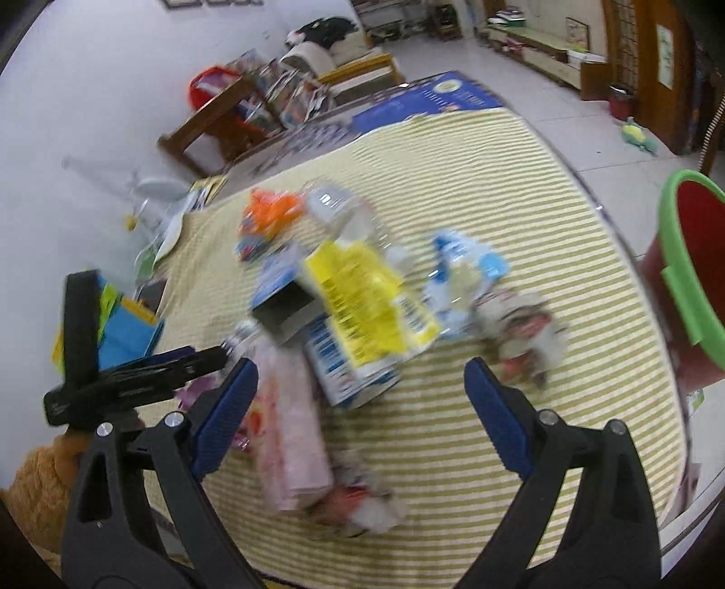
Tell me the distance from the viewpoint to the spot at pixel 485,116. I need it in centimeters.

35.3 centimeters.

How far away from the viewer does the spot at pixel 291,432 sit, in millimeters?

154 millimeters.

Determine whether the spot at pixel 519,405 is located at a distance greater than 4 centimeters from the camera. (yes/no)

Yes.

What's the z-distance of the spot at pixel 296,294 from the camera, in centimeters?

20.0 centimeters.

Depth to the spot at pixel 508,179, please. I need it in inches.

11.1 inches.

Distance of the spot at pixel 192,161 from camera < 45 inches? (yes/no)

Yes.

